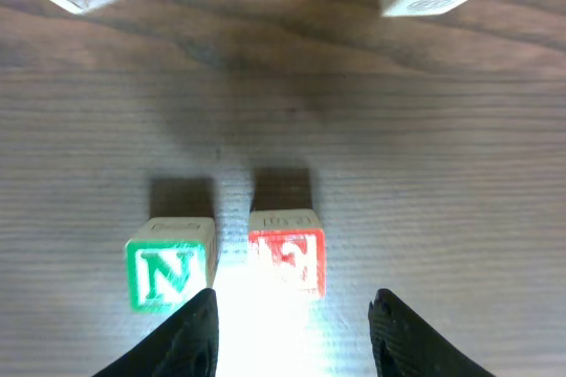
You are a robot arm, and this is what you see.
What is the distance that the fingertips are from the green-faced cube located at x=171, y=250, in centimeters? 5.7 cm
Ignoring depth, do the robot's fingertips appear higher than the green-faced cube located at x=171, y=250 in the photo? no
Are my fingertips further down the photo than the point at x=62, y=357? no
